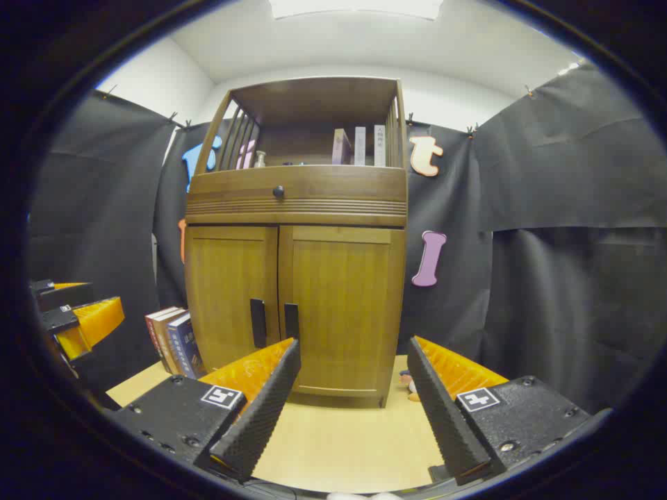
<question>how far away is the spot at (474, 343) from the camera in this shot
a: 94.1 cm
b: 990.6 cm
c: 206.2 cm
d: 451.9 cm</question>
<answer>a</answer>
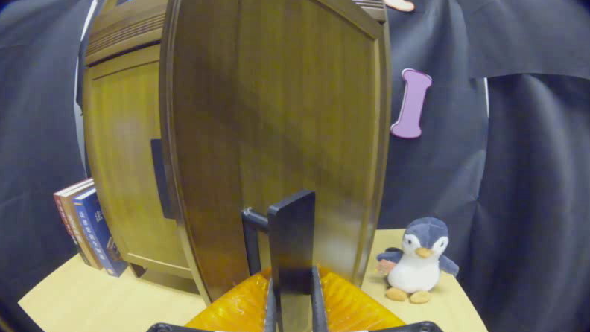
<question>how far away is the spot at (395, 308) from the camera in this shot
a: 42.4 cm
b: 22.1 cm
c: 11.6 cm</question>
<answer>a</answer>
